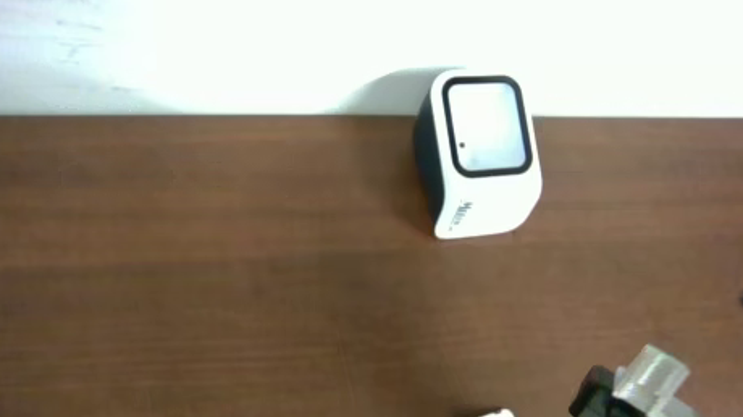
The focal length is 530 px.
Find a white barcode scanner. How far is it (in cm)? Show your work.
Pixel: (472, 130)
Edges: (460, 70), (491, 234)
Apparent span = sqrt((491 - 460)^2 + (234 - 70)^2) = 167 px
Real span ≈ 14.6 cm
Depth = focal length * real span / apparent span = 530 * 14.6 / 167 = 46.3 cm
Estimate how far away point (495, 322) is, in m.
0.46
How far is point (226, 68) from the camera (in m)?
0.46
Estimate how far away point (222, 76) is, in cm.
46.6
